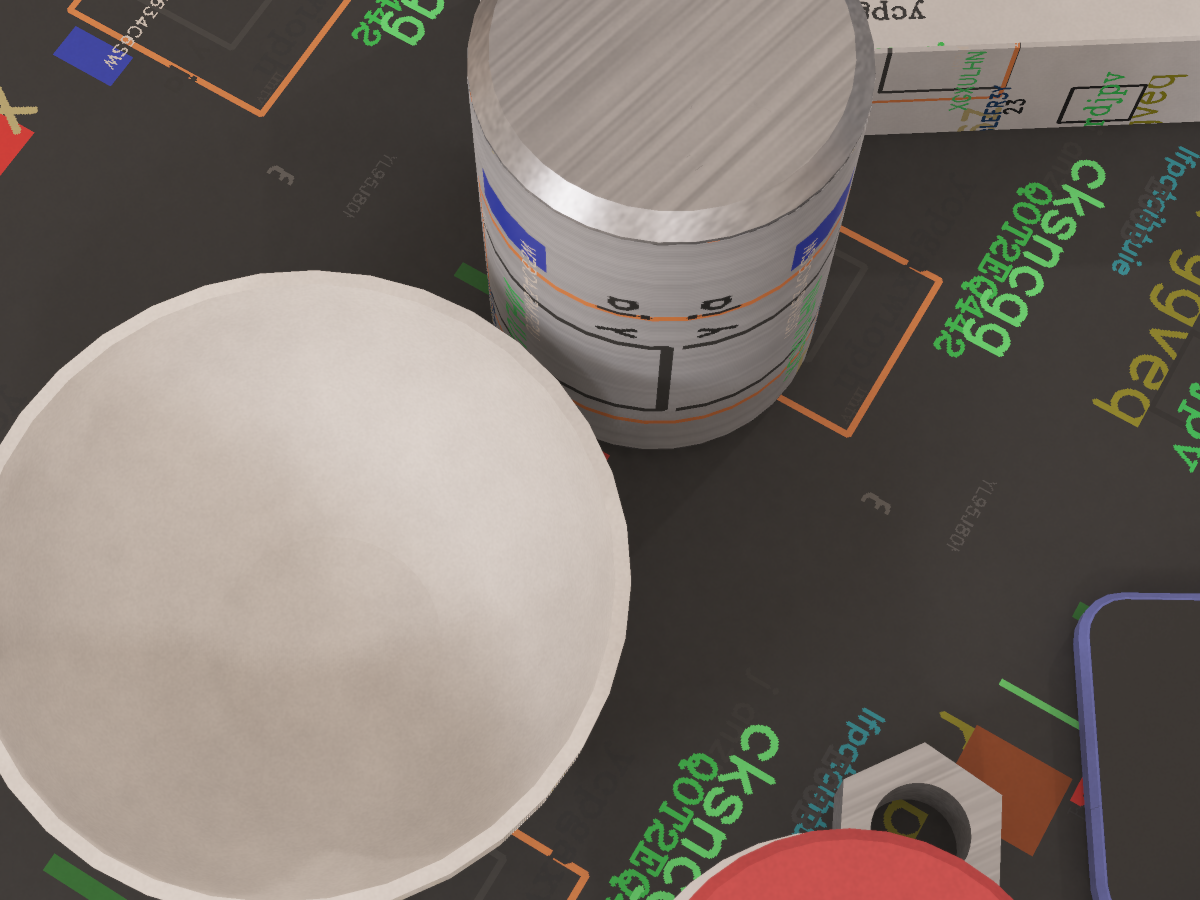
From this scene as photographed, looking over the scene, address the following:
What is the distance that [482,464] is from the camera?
1.418 feet

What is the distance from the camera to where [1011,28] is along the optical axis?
45.1cm

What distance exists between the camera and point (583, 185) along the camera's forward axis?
355 millimetres

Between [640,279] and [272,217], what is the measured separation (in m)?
0.136

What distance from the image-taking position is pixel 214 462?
43.7 cm

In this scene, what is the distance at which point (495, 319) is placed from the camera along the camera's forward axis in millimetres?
447

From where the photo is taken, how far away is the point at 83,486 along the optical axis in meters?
0.419

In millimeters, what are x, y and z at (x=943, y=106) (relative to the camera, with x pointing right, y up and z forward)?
(80, 80, 472)

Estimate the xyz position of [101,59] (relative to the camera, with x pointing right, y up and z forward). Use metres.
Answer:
(-0.120, 0.094, 0.490)

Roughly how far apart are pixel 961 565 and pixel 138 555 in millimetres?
178

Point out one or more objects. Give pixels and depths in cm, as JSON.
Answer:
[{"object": "can", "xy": [666, 196], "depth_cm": 35.4}]

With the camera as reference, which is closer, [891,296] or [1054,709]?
[1054,709]

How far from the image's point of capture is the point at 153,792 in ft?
1.347

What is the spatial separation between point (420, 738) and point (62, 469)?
0.302ft

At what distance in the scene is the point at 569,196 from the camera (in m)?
0.356

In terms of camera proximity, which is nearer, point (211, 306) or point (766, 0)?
point (766, 0)

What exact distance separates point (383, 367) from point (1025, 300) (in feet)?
0.492

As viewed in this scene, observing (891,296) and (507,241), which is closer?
(507,241)
